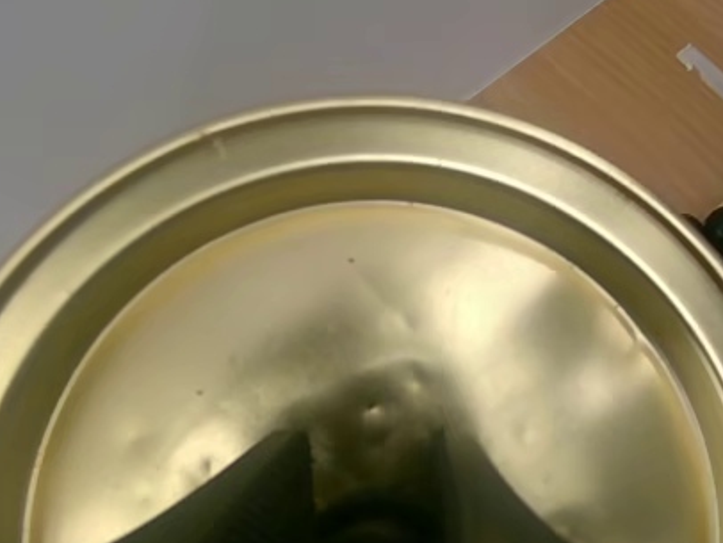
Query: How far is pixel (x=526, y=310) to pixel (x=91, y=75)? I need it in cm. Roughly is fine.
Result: Around 20 cm, point to point.
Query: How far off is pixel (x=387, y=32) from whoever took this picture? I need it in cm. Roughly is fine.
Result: Maybe 34 cm.
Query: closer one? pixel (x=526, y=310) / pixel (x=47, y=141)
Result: Going with pixel (x=526, y=310).
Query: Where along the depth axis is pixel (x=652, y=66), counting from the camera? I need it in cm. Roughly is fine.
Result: 39 cm.
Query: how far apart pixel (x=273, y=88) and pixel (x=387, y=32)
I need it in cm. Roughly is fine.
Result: About 6 cm, straight-line.
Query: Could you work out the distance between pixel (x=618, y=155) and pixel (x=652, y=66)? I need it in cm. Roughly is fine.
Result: The distance is about 6 cm.
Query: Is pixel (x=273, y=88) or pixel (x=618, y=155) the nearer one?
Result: Closer: pixel (x=273, y=88)
